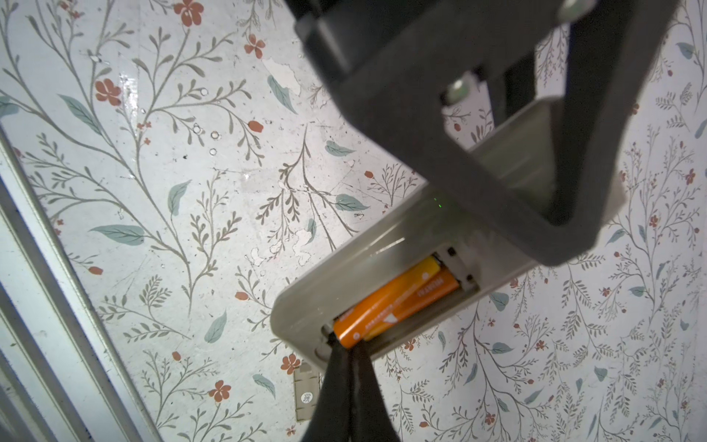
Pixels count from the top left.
* **point column 124, row 205 camera depth:** 0.182 m.
* **point column 619, row 428 z distance from camera:** 0.378 m.
* **distant one of point column 602, row 404, point column 172, row 66:** Point column 602, row 404.
* **closer to camera (point column 242, row 179 vs point column 628, row 211):** Point column 242, row 179.
